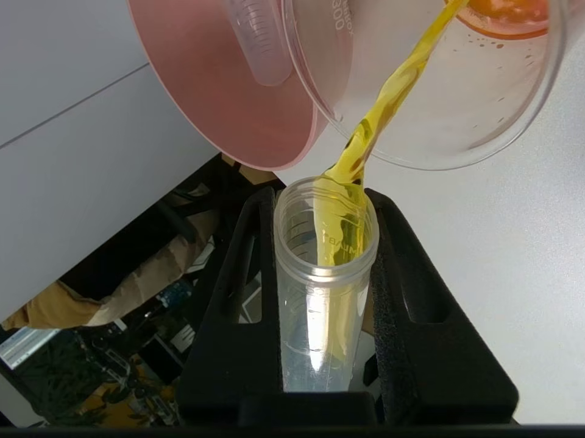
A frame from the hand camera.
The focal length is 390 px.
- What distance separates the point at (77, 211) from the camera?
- 20.9 in
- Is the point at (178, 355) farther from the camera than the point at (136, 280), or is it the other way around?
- The point at (178, 355)
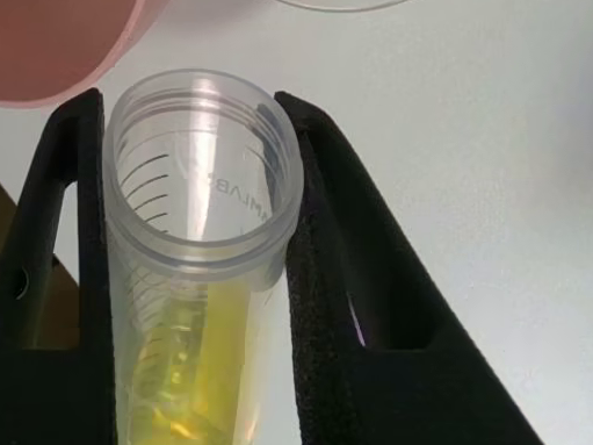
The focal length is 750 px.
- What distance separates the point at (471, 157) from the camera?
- 11.2 in
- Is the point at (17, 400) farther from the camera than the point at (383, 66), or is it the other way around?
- The point at (383, 66)
